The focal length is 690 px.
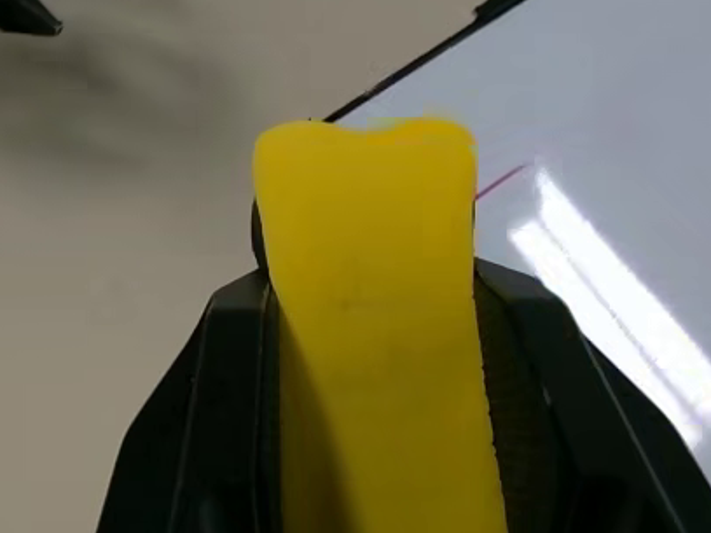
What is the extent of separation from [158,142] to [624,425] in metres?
0.267

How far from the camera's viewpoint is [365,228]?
0.296 ft

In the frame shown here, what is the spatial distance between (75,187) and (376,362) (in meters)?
0.235

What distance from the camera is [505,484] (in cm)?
8.2

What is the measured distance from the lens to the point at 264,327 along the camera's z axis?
7.7 centimetres

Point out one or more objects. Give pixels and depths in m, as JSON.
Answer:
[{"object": "eraser", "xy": [383, 371], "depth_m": 0.085}]

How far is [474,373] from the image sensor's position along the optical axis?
0.085 meters

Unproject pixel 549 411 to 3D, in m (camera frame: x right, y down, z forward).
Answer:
(0.018, 0.014, 0.069)

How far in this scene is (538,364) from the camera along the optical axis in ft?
0.237

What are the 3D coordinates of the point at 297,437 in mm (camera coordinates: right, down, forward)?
(-7, 20, 83)

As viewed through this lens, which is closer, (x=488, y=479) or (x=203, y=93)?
(x=488, y=479)

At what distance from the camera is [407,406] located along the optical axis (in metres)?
0.084

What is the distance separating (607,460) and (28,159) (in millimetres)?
282

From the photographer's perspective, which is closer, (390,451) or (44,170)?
(390,451)

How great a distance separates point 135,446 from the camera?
6.4cm

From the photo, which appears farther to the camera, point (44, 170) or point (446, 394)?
point (44, 170)

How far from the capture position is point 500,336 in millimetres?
82

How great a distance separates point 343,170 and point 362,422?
0.033 m
